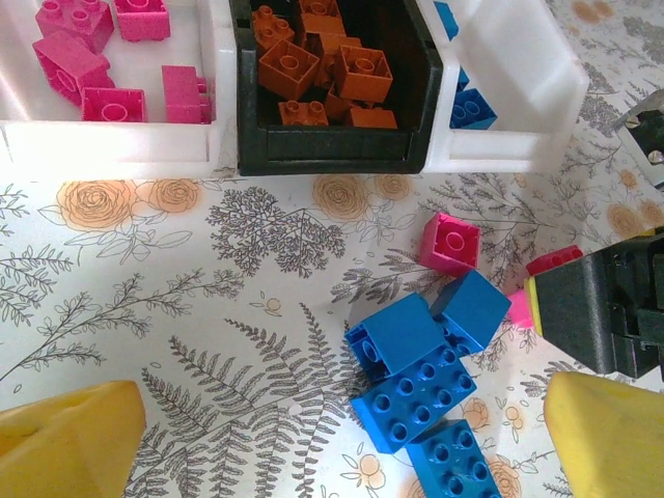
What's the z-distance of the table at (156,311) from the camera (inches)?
Somewhere near 8.4in.
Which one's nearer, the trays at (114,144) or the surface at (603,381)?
The surface at (603,381) is closer.
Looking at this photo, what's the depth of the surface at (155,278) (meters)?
Depth: 0.220m.
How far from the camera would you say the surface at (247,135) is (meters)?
The surface at (247,135) sits about 0.214m away.
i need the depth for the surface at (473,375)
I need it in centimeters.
About 24.9cm.
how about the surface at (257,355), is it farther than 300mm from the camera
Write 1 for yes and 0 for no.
0
